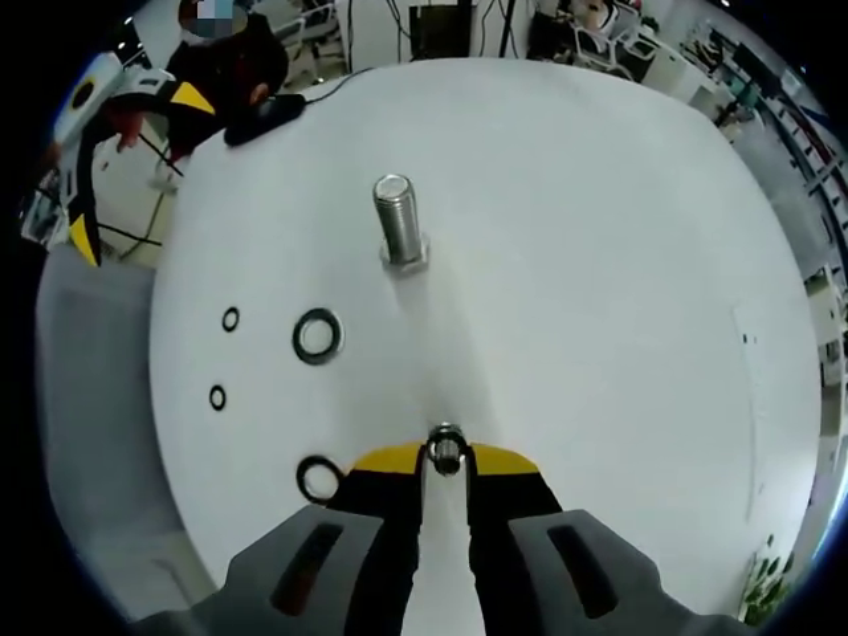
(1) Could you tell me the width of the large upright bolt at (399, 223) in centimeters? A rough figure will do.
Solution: 2 centimeters
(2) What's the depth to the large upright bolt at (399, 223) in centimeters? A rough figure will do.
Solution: 13 centimeters
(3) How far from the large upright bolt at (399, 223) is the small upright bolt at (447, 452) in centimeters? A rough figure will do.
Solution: 11 centimeters
